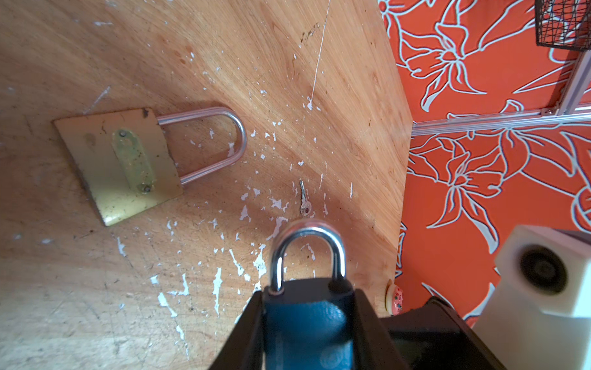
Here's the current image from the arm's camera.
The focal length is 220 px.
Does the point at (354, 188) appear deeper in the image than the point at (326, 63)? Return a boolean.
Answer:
True
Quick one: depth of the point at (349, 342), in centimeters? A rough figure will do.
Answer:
8
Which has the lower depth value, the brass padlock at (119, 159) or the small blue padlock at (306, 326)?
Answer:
small blue padlock
